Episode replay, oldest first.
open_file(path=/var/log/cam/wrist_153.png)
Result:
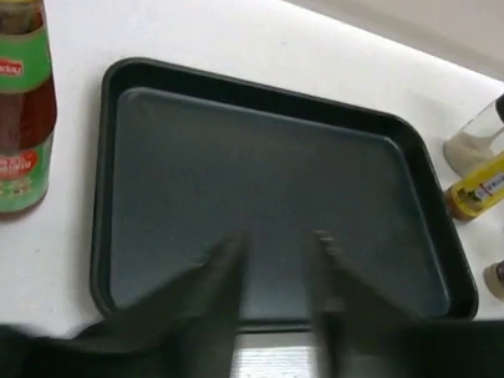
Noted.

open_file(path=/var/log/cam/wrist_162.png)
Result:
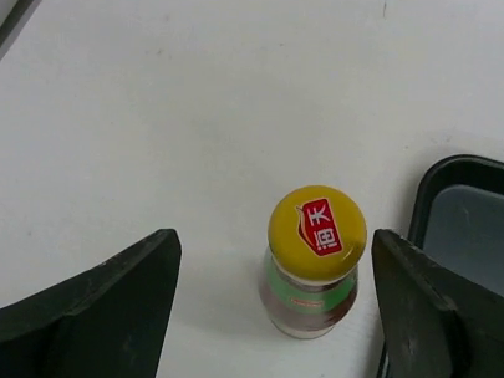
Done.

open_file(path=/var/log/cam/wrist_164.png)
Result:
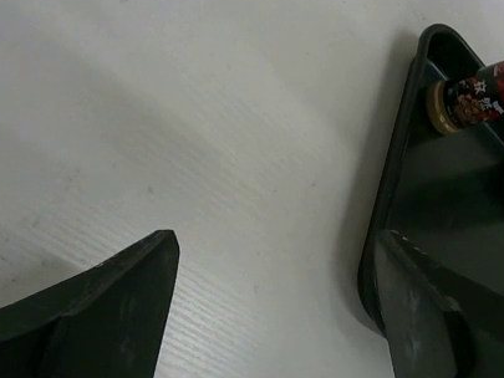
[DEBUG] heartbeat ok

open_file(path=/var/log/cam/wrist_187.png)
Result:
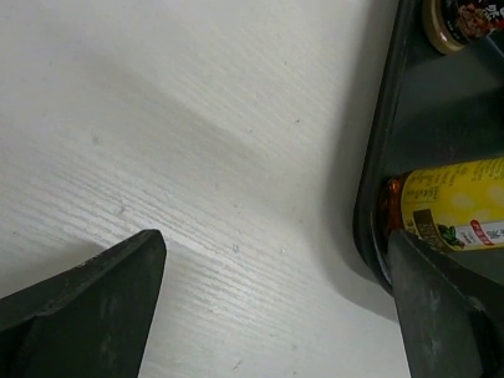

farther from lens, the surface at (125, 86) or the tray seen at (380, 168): The tray seen at (380, 168).
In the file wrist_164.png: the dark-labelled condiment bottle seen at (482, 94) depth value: 311 mm.
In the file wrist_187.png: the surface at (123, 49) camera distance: 183 mm.
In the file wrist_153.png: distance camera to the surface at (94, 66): 433 mm.
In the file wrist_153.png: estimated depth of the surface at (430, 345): 32 mm.
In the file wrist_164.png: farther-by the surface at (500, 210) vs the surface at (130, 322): 270 mm.
